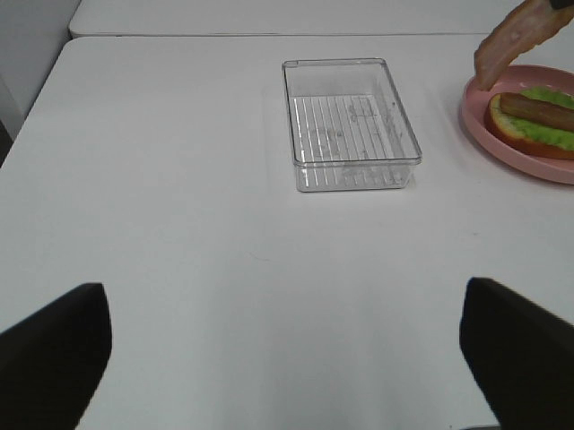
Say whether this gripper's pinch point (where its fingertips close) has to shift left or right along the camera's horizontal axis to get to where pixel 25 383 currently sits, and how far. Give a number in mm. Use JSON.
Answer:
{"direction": "left", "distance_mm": 49}

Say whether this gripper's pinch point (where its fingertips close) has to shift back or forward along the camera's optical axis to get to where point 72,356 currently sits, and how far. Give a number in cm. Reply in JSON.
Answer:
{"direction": "back", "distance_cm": 2.0}

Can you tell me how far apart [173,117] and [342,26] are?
0.334 m

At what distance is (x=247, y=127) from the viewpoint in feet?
1.807

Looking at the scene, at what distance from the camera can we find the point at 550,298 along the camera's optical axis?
0.401m

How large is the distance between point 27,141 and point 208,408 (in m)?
0.382

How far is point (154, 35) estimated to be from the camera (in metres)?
0.690

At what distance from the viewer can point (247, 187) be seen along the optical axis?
1.587ft

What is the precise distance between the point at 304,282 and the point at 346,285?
3.9cm

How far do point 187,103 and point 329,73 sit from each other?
0.620 ft

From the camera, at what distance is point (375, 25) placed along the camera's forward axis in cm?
72.4

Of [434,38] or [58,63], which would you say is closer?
[58,63]

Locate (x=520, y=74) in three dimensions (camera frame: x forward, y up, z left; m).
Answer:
(0.602, 0.163, -0.317)

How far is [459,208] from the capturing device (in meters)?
0.471

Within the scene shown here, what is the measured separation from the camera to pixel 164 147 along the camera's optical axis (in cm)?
52.3

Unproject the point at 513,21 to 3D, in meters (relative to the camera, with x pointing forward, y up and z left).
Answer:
(0.463, 0.181, -0.236)

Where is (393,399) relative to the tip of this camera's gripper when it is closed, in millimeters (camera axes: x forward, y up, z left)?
(219, -124, -82)

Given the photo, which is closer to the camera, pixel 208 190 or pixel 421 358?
pixel 421 358

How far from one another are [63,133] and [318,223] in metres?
0.327

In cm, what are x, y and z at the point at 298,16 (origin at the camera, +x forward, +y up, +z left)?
(73.8, 29.7, -2.1)

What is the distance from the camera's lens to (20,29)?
54.8cm

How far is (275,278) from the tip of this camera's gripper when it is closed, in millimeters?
292

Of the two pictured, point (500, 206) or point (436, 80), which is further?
point (436, 80)

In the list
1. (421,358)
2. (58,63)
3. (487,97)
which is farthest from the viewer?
(58,63)

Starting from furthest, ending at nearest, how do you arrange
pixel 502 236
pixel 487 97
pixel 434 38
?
pixel 434 38
pixel 487 97
pixel 502 236

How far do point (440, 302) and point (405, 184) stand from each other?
143 millimetres

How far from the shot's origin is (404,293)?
402 mm
